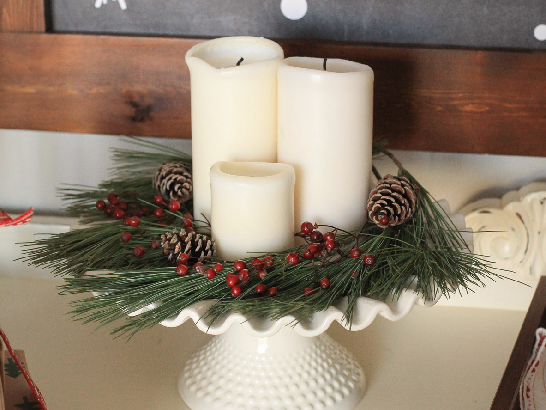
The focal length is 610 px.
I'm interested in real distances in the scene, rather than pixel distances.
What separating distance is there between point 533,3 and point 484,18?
52 millimetres

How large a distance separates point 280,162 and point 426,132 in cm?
26

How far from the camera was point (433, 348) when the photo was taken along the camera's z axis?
658 mm

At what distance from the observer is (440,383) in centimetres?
59

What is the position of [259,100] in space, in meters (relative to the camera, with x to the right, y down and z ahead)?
(-0.01, -0.09, 0.51)

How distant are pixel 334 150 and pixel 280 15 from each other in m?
0.26

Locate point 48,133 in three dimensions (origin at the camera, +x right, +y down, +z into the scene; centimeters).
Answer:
(-29, -9, 80)

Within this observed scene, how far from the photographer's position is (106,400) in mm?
554

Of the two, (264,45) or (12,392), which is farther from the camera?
(264,45)

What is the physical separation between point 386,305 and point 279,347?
130 millimetres

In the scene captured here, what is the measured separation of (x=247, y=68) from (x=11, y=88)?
40cm

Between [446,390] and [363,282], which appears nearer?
[363,282]

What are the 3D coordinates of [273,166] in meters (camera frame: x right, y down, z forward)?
(0.00, -0.03, 0.50)

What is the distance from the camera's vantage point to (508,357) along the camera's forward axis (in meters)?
0.64

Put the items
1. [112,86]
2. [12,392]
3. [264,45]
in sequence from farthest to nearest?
[112,86] > [264,45] > [12,392]

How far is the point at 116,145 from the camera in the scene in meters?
0.79

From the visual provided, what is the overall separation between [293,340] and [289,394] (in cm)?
4

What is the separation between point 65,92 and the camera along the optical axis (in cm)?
75

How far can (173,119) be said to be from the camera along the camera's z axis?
743mm

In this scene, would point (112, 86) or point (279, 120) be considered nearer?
point (279, 120)

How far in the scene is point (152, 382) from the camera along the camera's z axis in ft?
1.92

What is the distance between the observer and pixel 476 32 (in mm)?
678

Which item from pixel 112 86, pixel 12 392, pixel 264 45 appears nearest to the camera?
pixel 12 392
